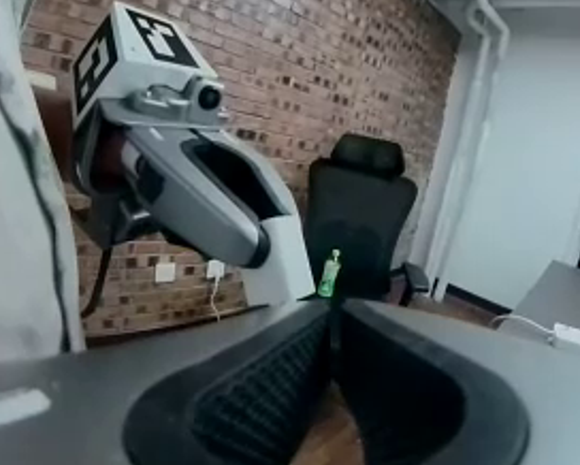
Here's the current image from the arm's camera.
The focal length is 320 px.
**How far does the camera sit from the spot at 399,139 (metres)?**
2.01 m, roughly.

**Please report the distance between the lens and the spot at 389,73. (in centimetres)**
Roughly 172 cm.

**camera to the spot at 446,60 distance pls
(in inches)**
82 in, roughly.

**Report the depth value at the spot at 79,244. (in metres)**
Around 1.09 m.

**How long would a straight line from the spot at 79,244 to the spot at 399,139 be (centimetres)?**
It comes to 187 cm.

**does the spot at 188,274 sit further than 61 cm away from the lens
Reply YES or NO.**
YES

